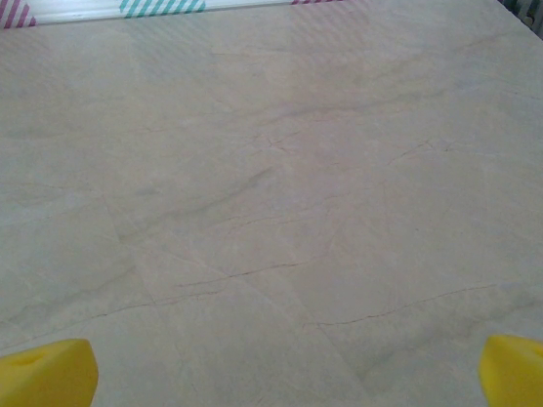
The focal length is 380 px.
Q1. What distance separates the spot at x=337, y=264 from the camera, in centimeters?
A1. About 18.7 centimeters.

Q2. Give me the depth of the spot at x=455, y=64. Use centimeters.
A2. About 30.5 centimeters.

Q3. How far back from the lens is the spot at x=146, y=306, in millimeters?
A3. About 179 millimeters.

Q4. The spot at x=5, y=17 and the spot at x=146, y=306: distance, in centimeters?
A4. About 38.7 centimeters.

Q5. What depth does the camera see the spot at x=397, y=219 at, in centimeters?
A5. About 20.4 centimeters.

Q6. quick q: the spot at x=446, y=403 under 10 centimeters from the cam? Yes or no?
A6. No.

